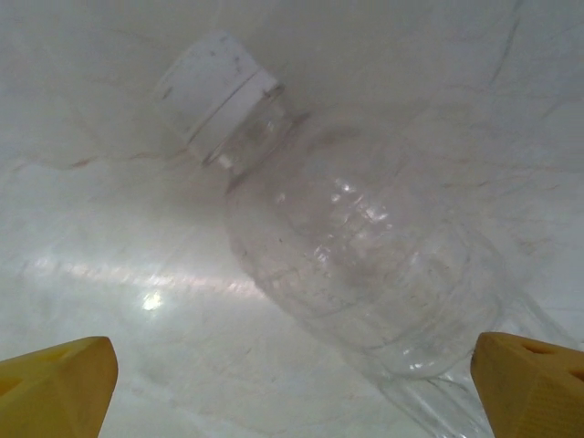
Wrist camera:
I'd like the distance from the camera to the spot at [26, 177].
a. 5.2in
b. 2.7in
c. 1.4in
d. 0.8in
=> a. 5.2in
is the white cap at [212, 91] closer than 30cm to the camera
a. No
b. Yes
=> b. Yes
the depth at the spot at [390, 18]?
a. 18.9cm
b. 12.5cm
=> b. 12.5cm
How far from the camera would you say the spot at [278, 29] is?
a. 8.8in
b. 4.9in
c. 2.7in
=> b. 4.9in
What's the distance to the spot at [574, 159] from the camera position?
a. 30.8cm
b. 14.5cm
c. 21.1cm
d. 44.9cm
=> b. 14.5cm
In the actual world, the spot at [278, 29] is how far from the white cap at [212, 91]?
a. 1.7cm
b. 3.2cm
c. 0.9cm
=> b. 3.2cm
